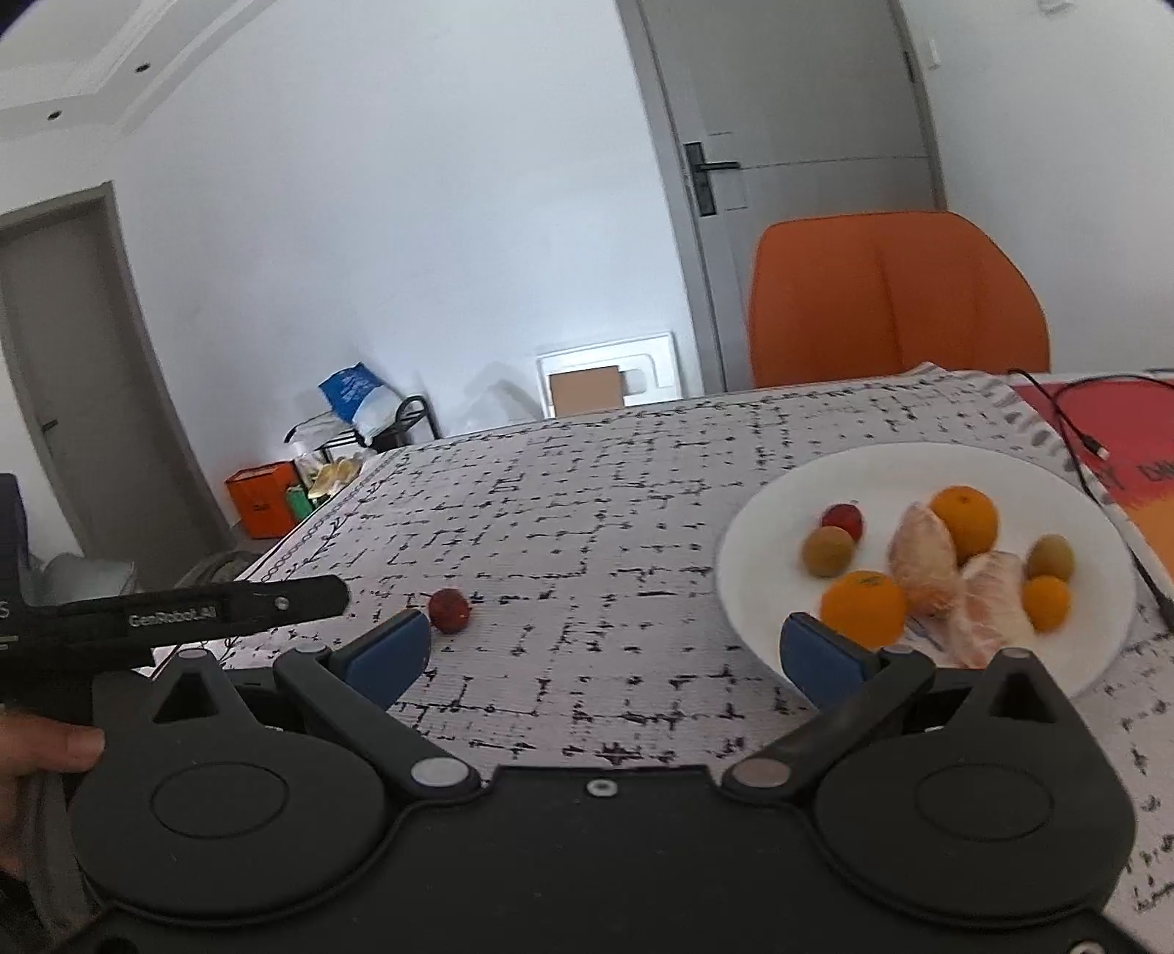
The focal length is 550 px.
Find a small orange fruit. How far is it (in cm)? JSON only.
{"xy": [862, 604], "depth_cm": 20.3}
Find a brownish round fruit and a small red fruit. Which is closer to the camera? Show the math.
Brownish round fruit: at (829, 548), depth ~ 25.5 cm
Small red fruit: at (450, 610), depth ~ 30.0 cm
Comparison: 25.5 < 30.0
Answer: brownish round fruit
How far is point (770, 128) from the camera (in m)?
1.33
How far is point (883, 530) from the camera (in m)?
0.27
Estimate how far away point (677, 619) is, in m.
0.27
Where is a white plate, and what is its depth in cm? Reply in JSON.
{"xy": [764, 584], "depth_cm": 24.9}
